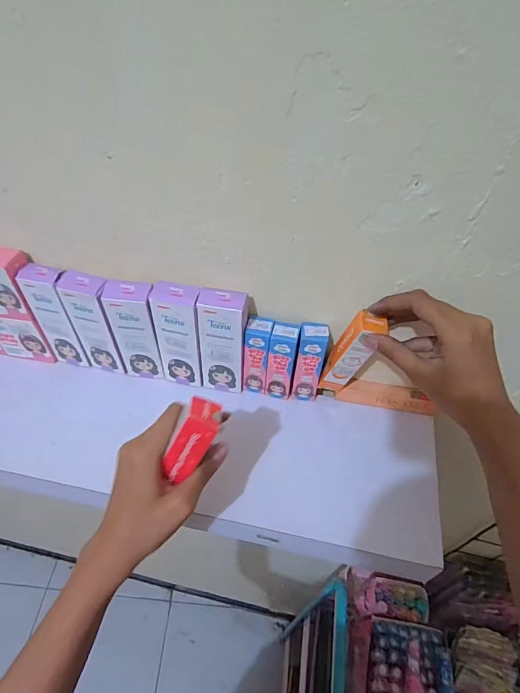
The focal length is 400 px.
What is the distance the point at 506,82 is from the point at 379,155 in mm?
69

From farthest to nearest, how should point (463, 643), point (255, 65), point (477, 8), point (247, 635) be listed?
point (247, 635)
point (463, 643)
point (255, 65)
point (477, 8)

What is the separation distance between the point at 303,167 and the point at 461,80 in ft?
0.312

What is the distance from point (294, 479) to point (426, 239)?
8.71 inches

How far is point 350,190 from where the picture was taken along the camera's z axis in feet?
0.955

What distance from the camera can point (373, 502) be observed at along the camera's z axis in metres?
0.336

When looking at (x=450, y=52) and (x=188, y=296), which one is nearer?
(x=450, y=52)

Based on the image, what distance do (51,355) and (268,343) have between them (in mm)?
248

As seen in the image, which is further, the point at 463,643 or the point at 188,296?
the point at 463,643

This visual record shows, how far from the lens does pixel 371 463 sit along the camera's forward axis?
1.180 ft

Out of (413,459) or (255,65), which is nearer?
(255,65)

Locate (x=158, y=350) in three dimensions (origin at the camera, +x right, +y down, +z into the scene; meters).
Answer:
(-0.102, 0.007, 0.388)

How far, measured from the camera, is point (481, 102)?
0.251m

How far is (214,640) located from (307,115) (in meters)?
1.310

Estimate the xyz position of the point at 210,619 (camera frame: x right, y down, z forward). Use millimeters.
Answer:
(-150, 832, 1109)

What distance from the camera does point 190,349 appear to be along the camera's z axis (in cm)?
37.7

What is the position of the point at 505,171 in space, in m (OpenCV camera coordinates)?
(0.150, -0.105, 0.270)

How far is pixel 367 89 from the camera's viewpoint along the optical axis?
0.254m

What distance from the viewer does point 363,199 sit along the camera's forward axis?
294mm

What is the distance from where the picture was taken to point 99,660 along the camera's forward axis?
3.282ft

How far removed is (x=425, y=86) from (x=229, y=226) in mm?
148

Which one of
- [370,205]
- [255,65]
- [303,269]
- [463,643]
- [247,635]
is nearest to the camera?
[255,65]

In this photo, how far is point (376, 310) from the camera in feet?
1.045
